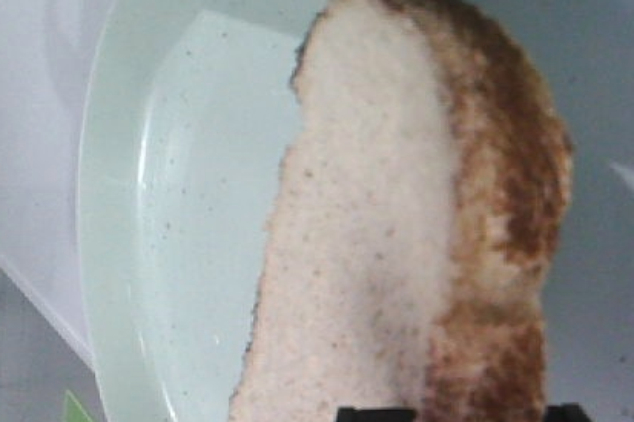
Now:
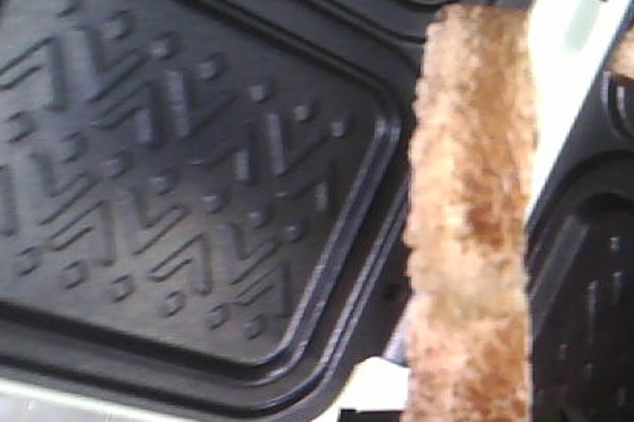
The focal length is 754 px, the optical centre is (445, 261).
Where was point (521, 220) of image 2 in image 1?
moved
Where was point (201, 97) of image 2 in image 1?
out of view
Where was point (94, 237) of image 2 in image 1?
out of view
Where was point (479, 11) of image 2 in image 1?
moved
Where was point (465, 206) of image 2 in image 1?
moved
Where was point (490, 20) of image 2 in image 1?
moved
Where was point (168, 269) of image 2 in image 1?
out of view
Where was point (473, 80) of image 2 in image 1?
moved
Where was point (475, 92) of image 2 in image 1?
moved
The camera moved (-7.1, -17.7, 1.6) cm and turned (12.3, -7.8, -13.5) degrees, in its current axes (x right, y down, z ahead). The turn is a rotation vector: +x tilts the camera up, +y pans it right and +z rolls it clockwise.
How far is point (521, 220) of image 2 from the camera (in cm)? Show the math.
In image 1: it moved, so can't triangulate
Depth by eye ≈ 9.9 cm
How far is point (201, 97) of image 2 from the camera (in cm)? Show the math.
In image 1: out of view, so can't triangulate
Depth by eye ≈ 20.7 cm
